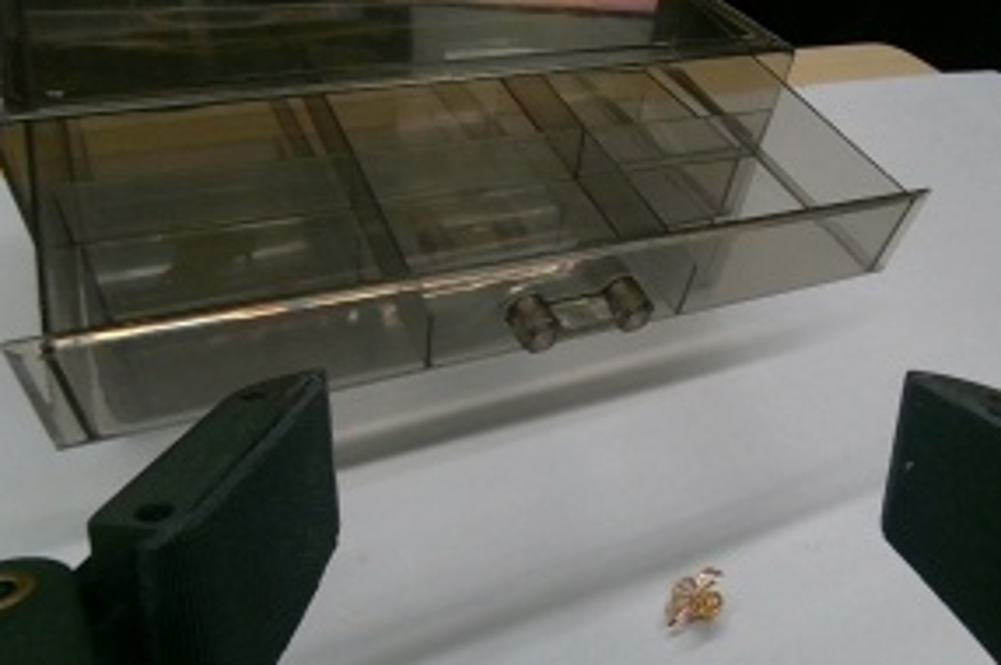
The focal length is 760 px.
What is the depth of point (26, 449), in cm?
23.0
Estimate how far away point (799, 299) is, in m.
0.337
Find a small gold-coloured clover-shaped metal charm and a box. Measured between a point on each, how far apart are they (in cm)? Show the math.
Small gold-coloured clover-shaped metal charm: at (694, 603), depth ≈ 22.1 cm
Box: at (369, 187), depth ≈ 22.0 cm
Offset across the image ≈ 15.3 cm
Depth offset = 22.1 − 22.0 = 0.1 cm
Straight-line distance = √(offset across the image² + depth offset²) = √(15.3² + 0.1²) = 15.3 cm
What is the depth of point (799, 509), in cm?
25.8
